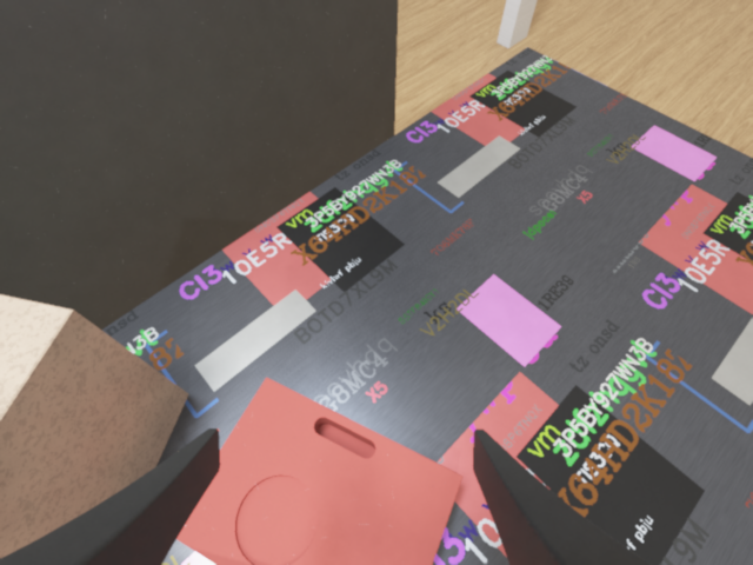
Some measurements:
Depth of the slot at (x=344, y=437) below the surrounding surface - 2 cm
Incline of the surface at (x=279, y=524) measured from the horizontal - 0°
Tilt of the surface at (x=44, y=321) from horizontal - 0°
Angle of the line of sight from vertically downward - 31°
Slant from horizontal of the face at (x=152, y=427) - 90°
